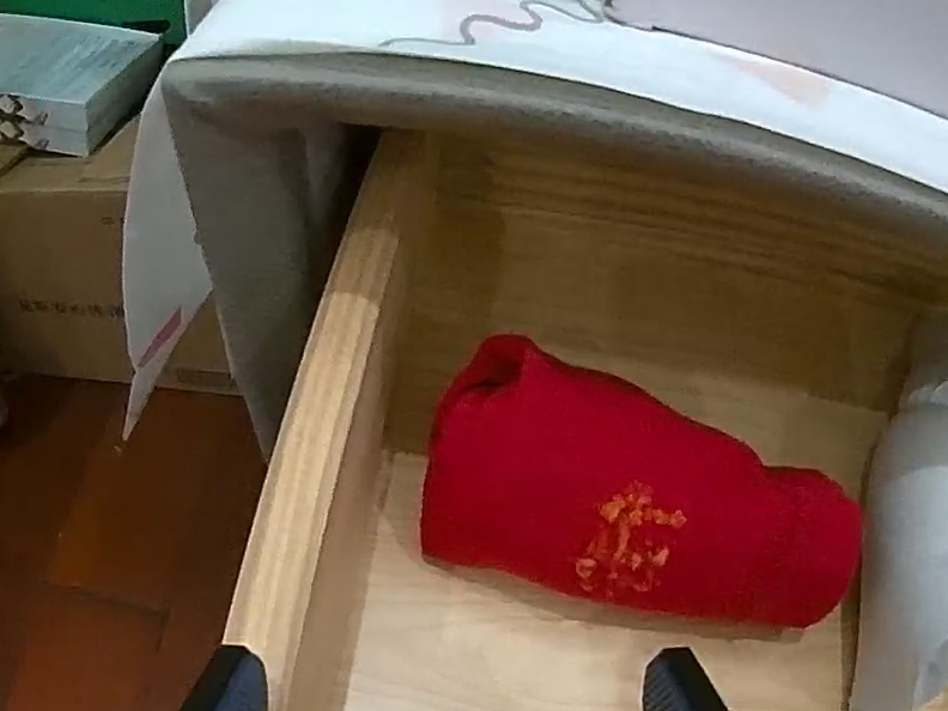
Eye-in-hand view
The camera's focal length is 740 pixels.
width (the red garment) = 5.4 cm
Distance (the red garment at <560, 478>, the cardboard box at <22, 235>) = 44.9 cm
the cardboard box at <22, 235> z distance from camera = 43.9 cm
